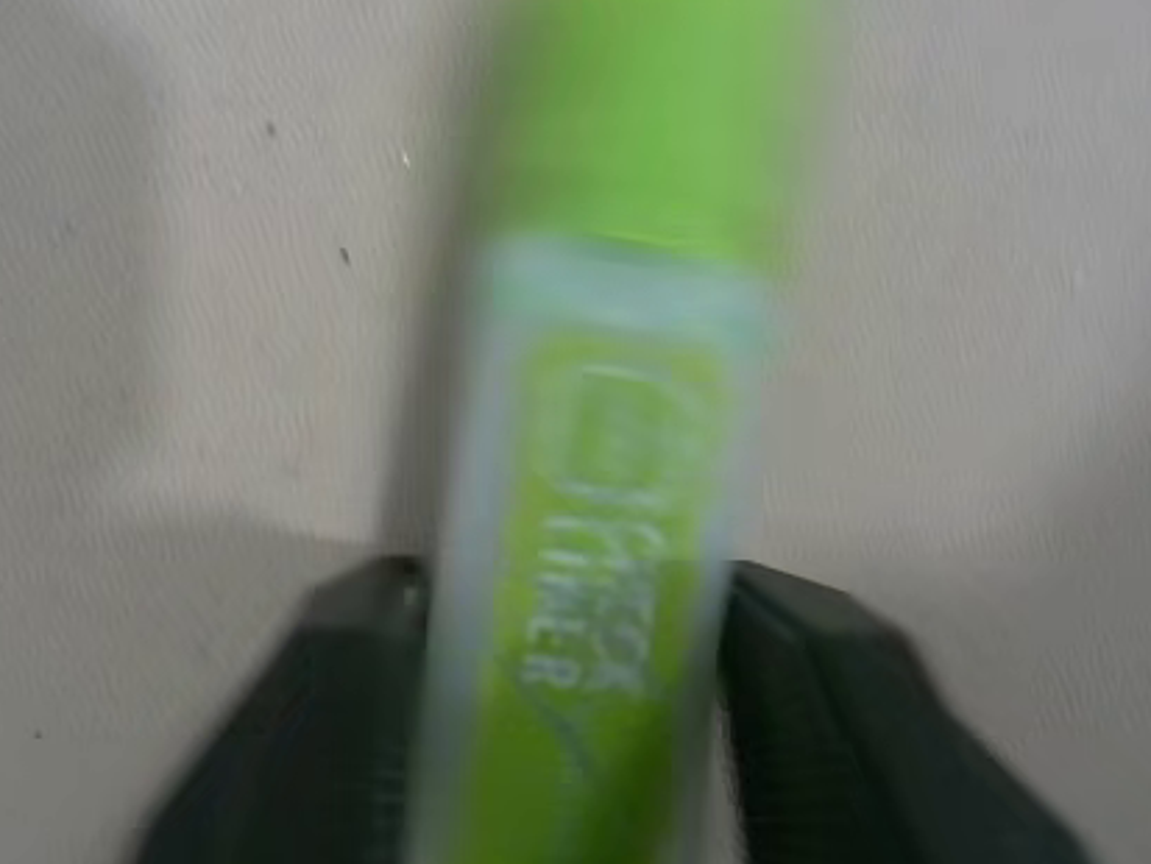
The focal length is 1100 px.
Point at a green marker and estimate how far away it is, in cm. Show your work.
Position in the image: (664, 90)
Opposite edges: (449, 508), (730, 552)
Apparent size = √((730 − 449)² + (552 − 508)²) = 284 px
Actual size ≈ 2.3 cm
Distance = focal length × actual size / apparent size = 1100 × 2.3 / 284 = 8.9 cm
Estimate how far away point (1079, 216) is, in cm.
10.8
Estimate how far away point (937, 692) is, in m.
0.07
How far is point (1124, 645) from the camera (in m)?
0.11
